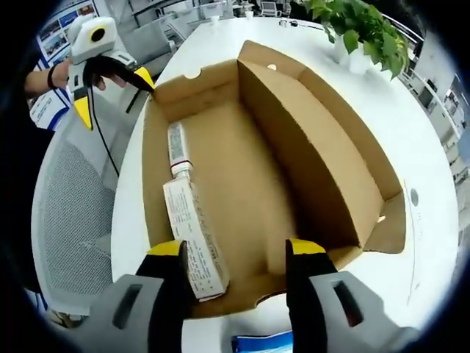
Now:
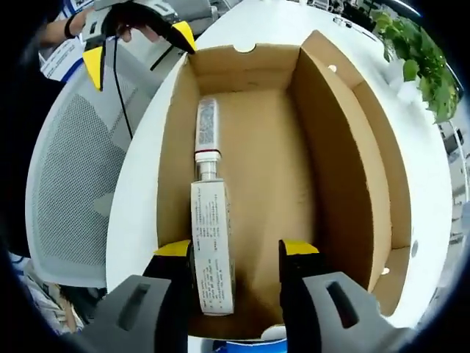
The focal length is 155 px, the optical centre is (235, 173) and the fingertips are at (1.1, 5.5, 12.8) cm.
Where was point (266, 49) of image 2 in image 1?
[210, 70]
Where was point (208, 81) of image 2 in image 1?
[172, 110]
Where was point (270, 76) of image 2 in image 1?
[221, 91]
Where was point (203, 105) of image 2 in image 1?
[171, 129]
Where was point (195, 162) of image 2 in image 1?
[172, 175]
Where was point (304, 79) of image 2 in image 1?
[247, 85]
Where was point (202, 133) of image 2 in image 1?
[173, 151]
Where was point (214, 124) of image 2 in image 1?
[182, 141]
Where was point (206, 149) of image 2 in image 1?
[179, 162]
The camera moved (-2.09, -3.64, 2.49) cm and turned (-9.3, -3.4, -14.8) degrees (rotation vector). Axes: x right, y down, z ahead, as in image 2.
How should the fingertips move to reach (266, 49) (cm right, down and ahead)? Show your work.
Match in image 1: (210, 70)
Lens distortion: too large to triangulate
Depth by eye ≈ 14.5 cm
Right of the camera ≈ 3.9 cm
Down from the camera ≈ -15.5 cm
Offset = (right, down, depth) - fingertips = (3.9, -15.5, 14.5) - (1.1, 5.5, 12.8) = (2.8, -21.0, 1.7) cm
If I closed now, would that point be between the fingertips? no
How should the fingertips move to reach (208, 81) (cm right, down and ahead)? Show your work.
Match in image 1: (172, 110)
Lens distortion: noticeable, but triangulation still works here
Corrected for the turn = (172, 110) rotated by (9.3, 3.4, 14.8) degrees = (200, 66)
Disparity in y = 66 - 81 = -15 px
Pixels from centre = 66 - 173 = -107 px
Depth = (focal length × move down - pixels from centre × move ahead) / disparity = (155 × (-3.64) - (-107) × 2.49) / (-15) = (-564.2 - (-266.43)) / (-15) = -297.77 / (-15) = 19.9 cm
Right of the camera ≈ -4.0 cm
Down from the camera ≈ -13.6 cm
Offset = (right, down, depth) - fingertips = (-4.0, -13.6, 19.9) - (1.1, 5.5, 12.8) = (-5.1, -19.1, 7.1) cm
If I closed now, would that point be between the fingertips? no
